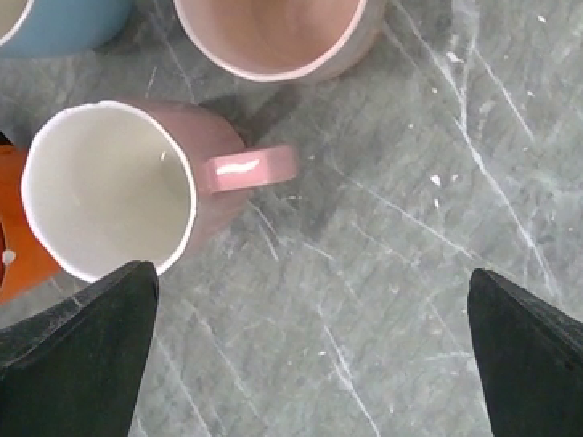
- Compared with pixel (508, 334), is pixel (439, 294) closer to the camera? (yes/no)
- No
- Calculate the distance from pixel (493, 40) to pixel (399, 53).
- 5.1 cm
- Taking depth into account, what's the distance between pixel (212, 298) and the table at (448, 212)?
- 15.5 cm
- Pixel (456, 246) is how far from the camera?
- 35.3 cm
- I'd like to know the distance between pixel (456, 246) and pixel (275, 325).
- 12.1 cm
